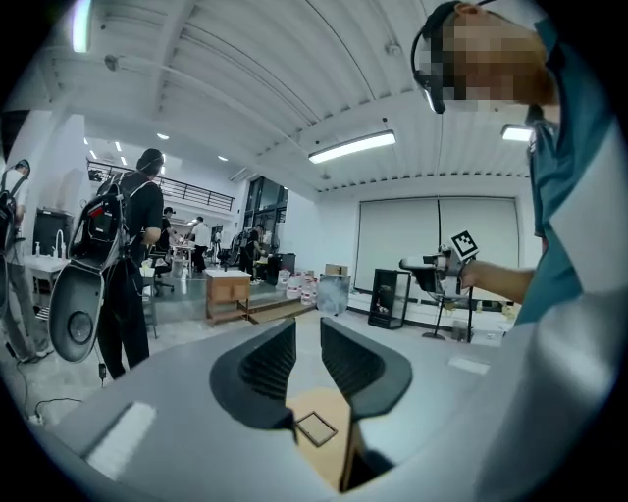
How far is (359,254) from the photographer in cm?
346.0

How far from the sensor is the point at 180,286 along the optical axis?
85.99 inches

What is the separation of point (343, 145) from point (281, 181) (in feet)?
5.565

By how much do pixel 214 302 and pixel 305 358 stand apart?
4.610 ft

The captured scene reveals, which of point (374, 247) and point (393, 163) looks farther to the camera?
point (374, 247)

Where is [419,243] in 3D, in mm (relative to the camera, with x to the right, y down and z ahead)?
(2261, -125, 2697)

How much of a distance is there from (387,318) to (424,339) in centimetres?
72.8

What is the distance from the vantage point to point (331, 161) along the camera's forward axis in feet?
8.158

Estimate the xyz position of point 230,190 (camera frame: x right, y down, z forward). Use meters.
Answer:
(-3.677, -2.671, 5.935)

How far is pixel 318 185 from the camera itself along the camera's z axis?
358.4 cm

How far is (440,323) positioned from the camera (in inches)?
80.37

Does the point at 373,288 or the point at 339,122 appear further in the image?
the point at 373,288

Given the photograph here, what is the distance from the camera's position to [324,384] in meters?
1.083

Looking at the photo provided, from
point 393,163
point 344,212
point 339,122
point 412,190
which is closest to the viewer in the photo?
point 339,122

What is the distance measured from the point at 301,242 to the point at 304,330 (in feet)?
8.563

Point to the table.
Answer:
(216,441)

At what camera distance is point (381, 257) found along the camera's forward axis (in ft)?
10.383

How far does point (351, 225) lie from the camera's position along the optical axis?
11.408 feet
